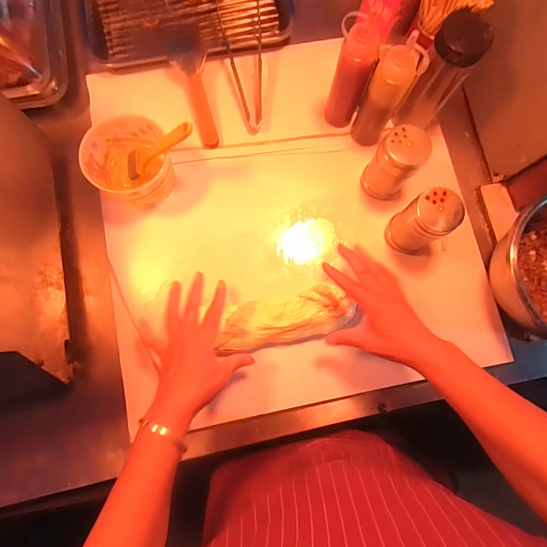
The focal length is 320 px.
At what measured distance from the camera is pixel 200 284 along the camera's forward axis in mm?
416

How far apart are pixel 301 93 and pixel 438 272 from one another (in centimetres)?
37.3

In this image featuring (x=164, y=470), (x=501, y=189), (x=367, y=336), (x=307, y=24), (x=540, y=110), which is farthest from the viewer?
(x=307, y=24)

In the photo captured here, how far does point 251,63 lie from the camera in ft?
1.813

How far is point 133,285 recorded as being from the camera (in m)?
0.484

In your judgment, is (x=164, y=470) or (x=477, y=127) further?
(x=477, y=127)

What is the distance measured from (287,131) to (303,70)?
11.5 centimetres

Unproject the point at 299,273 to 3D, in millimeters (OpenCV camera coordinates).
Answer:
(40, 0, 492)

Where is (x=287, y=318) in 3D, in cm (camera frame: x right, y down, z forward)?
(1.9, 6.2, 43.9)

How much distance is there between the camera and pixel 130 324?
1.549 feet

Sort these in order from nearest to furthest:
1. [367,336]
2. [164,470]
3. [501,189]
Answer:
1. [164,470]
2. [367,336]
3. [501,189]

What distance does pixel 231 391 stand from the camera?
454 mm

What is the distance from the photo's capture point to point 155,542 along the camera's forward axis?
11.42 inches

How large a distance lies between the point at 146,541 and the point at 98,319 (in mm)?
312

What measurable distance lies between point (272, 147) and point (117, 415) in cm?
47.9

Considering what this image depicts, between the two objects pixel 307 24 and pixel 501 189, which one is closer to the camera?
pixel 501 189

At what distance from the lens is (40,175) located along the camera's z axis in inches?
17.84

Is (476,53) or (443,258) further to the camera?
(443,258)

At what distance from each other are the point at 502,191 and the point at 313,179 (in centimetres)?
30.8

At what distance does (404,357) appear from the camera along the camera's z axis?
358 mm

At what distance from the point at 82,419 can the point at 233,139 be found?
48.1 centimetres

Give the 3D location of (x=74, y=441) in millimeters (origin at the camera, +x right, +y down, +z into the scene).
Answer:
(-281, 238, 454)

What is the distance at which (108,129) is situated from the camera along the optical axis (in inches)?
17.85
